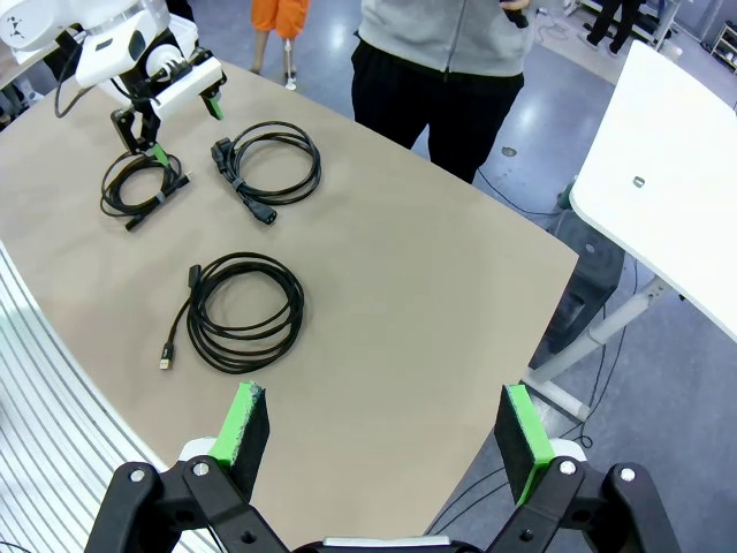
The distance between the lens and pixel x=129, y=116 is 39.6cm.
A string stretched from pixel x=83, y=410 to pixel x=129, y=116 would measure 37.2cm.
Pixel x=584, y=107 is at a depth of 232.4cm.
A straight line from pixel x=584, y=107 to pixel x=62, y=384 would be 293.1cm long.
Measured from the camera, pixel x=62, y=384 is 44.9cm away.
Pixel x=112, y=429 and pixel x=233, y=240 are 31.0cm apart.
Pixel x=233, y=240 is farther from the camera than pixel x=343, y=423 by 10.6cm.
